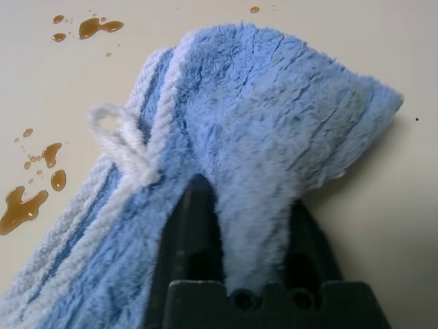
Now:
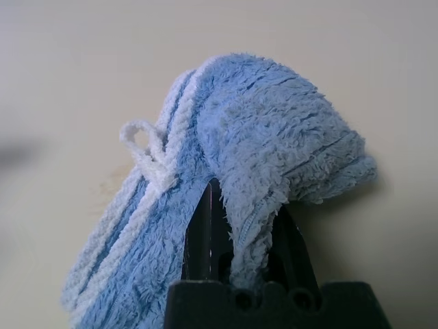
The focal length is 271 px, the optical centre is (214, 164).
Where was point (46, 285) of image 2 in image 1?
out of view
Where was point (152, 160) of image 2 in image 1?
moved
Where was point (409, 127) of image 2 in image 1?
out of view
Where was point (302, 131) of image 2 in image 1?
moved
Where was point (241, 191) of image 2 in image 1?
moved
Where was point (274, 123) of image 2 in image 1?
moved
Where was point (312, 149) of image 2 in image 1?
moved
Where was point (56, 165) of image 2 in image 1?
out of view
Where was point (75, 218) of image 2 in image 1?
out of view
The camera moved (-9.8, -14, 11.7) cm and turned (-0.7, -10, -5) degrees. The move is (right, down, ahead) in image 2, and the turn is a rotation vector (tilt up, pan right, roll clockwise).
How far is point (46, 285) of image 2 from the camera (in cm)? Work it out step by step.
In image 1: out of view, so can't triangulate
Depth ≈ 16.6 cm
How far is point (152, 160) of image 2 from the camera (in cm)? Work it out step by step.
In image 1: it moved, so can't triangulate
Depth ≈ 12.9 cm
